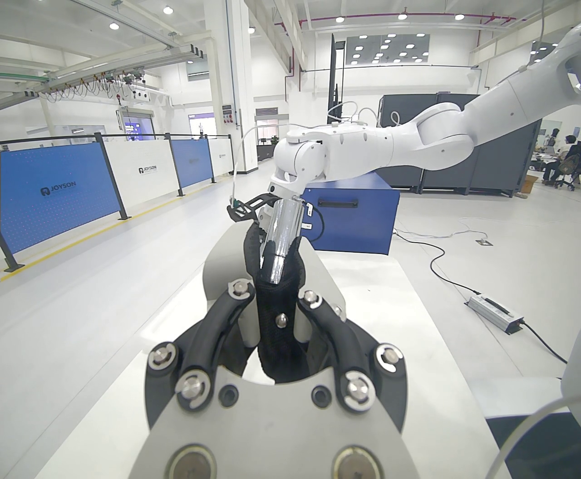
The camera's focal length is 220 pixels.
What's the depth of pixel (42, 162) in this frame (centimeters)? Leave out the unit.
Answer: 212.6
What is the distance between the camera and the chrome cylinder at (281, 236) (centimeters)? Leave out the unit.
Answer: 12.2
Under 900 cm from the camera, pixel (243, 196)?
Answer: yes
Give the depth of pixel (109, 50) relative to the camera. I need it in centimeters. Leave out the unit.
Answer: 498.6
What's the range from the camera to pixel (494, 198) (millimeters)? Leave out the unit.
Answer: 3504
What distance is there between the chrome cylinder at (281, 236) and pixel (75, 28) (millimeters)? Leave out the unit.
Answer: 7373
